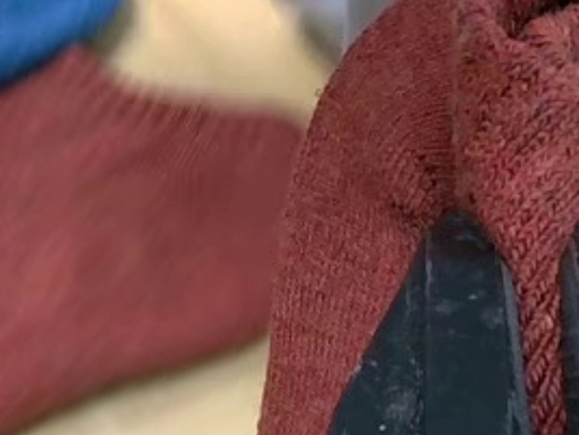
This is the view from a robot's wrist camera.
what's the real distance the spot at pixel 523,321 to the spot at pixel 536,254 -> approximately 0.7 cm
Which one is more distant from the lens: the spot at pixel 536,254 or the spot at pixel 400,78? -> the spot at pixel 400,78
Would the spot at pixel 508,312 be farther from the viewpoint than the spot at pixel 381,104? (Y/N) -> N
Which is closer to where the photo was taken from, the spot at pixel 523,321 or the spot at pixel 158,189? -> the spot at pixel 523,321
